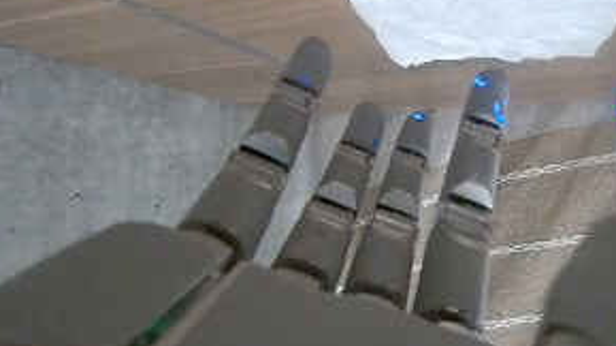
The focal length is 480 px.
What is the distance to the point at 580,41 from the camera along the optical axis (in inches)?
15.09

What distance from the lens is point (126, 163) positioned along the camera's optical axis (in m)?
0.678

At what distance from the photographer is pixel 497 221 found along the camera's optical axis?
72.3cm

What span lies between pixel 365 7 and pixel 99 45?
307 mm

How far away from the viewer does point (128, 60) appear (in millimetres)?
587

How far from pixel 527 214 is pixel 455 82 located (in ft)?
0.840

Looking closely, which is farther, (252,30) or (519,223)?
(519,223)

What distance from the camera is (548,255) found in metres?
0.673

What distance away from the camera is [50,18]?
1.496ft

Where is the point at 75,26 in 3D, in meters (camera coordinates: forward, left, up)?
(0.474, 0.193, 0.117)

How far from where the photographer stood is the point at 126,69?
2.065 ft

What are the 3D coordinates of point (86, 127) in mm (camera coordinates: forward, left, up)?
(635, 248, 49)

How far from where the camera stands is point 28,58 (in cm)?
58.4

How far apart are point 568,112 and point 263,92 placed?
0.458 metres

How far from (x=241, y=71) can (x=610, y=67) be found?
0.424 metres

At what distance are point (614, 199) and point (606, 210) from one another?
0.019 m

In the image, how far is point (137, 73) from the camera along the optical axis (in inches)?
25.12

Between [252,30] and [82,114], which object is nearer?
[252,30]

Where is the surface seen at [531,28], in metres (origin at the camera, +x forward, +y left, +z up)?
(0.362, -0.184, 0.110)

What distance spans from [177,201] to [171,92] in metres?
0.142
